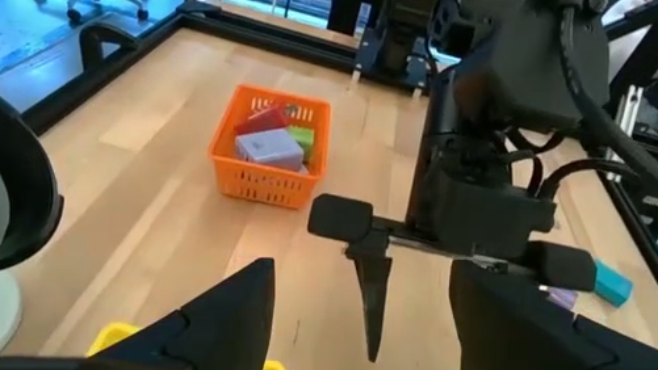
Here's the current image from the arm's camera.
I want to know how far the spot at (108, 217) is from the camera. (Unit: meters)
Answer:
Along the camera's viewing axis, the spot at (108, 217) is 0.385 m out.
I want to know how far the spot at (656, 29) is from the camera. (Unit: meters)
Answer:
Along the camera's viewing axis, the spot at (656, 29) is 0.631 m out.
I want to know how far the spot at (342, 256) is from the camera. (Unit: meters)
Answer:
Along the camera's viewing axis, the spot at (342, 256) is 0.417 m out.
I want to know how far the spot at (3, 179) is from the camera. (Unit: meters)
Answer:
Along the camera's viewing axis, the spot at (3, 179) is 0.253 m out.
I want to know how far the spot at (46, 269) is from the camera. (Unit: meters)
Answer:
Along the camera's viewing axis, the spot at (46, 269) is 0.330 m out.
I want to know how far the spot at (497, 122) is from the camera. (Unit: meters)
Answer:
Along the camera's viewing axis, the spot at (497, 122) is 0.242 m out.
